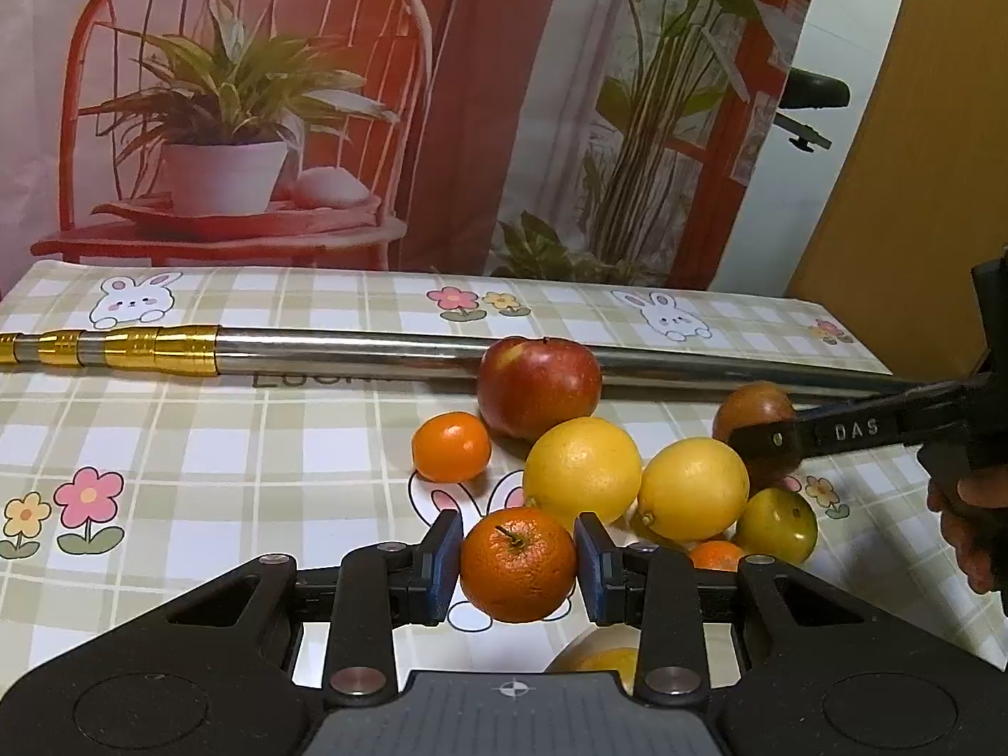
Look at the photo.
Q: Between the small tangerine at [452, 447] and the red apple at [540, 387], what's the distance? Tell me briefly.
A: roughly 6 centimetres
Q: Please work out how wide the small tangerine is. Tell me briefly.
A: Maybe 4 centimetres.
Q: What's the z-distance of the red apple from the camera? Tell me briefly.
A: It's about 27 centimetres away.
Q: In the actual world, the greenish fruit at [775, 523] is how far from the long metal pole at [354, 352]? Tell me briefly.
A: I get 25 centimetres.
